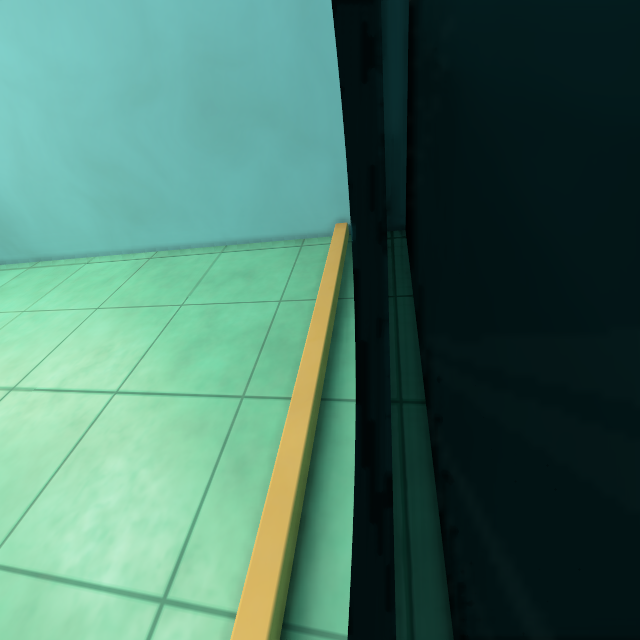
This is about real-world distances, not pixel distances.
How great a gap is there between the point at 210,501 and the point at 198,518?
0.099 feet

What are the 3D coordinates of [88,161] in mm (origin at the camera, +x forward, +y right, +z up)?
(1206, -908, 622)

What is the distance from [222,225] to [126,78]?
0.536 m

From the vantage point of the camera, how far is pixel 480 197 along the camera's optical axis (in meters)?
0.228

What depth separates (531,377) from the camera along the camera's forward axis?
0.500 feet

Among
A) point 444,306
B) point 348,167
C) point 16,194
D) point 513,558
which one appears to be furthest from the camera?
point 16,194

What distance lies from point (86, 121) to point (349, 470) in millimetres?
1442

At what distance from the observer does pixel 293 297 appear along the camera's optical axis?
3.241 ft

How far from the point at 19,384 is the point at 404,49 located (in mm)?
1452

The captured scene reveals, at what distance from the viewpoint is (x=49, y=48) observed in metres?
0.976

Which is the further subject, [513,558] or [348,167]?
[513,558]

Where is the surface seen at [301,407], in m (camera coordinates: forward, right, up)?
(0.609, -0.037, -0.173)

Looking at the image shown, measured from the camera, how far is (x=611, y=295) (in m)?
0.096

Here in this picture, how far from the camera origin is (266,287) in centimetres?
105.9

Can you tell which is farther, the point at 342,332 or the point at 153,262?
the point at 153,262

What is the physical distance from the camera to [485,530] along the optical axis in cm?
23.7

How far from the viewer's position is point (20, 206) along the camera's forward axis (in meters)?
1.396

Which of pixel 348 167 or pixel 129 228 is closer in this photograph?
pixel 348 167

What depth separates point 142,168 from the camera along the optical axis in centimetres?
119.2

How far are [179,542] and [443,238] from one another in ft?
2.062

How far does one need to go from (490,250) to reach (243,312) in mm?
844

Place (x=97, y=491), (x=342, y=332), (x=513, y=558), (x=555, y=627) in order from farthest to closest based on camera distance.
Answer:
(x=342, y=332) > (x=97, y=491) > (x=513, y=558) > (x=555, y=627)

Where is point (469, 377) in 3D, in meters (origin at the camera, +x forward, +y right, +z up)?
(0.273, 0.133, -0.051)
